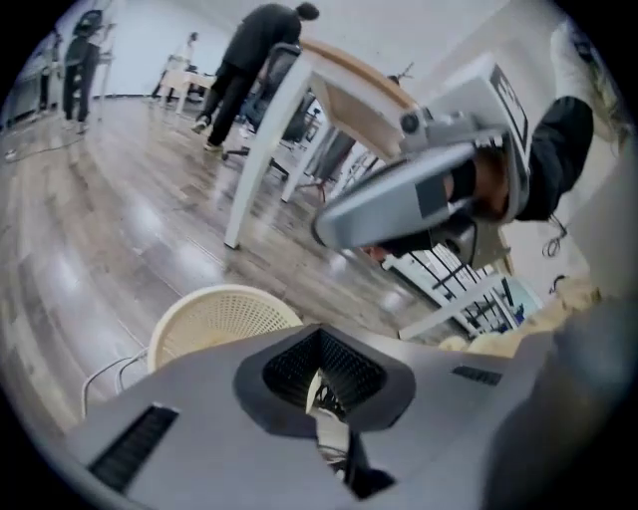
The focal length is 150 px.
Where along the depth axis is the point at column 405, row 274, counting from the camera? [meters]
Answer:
1.449 meters
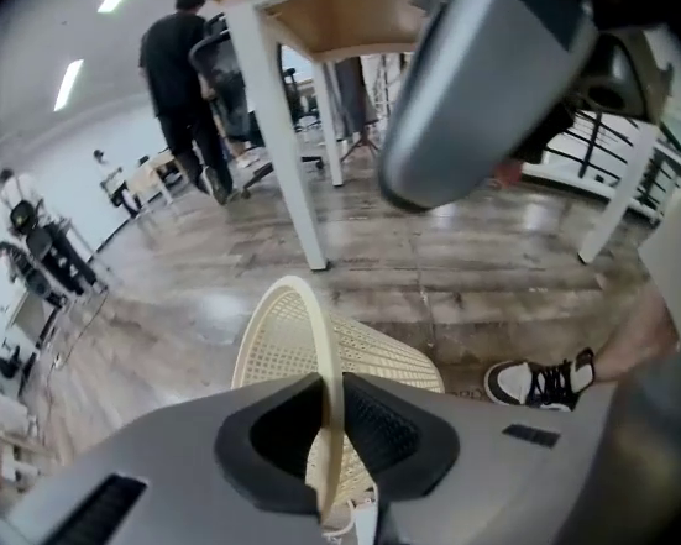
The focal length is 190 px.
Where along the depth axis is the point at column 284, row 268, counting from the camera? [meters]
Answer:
0.654 meters
